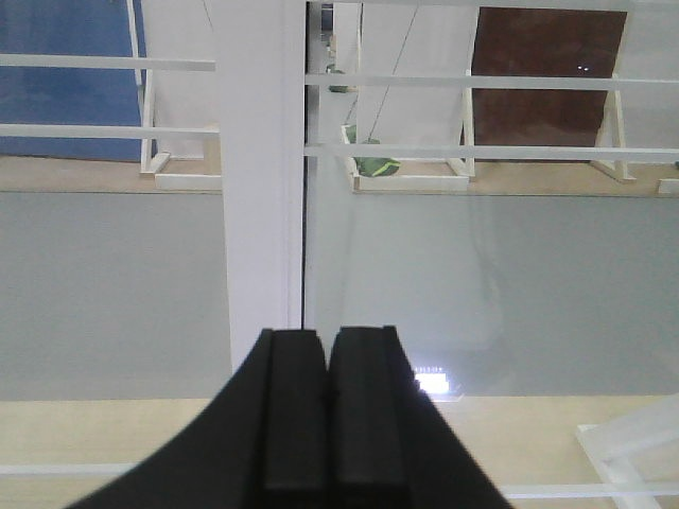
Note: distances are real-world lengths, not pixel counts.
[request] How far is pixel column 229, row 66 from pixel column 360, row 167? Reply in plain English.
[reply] roughly 176mm
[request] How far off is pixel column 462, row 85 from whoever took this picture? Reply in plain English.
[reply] About 504mm.
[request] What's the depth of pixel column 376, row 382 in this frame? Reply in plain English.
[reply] Depth: 92mm.
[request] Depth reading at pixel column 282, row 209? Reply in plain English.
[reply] 522mm, roughly.
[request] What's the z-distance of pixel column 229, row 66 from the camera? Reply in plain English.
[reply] Around 460mm.
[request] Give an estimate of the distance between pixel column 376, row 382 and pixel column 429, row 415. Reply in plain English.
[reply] Estimated: 10mm.
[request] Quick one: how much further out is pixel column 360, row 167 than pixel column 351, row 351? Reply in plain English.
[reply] About 465mm.
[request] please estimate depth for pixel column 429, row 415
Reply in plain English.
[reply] Pixel column 429, row 415 sits about 88mm away.
